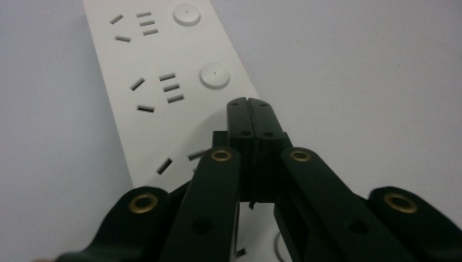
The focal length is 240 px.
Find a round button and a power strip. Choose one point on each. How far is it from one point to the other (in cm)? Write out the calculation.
Round button: at (186, 14), depth ≈ 13.2 cm
Power strip: at (175, 75), depth ≈ 11.7 cm
Difference across the image ≈ 3.8 cm
Depth difference = 13.2 - 11.7 = 1.5 cm
Straight-line distance = √(difference across the image² + depth difference²) = √(3.8² + 1.5²) = 4.1 cm
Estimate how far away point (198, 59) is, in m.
0.124
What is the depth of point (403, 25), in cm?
20.1
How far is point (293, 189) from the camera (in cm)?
6.8
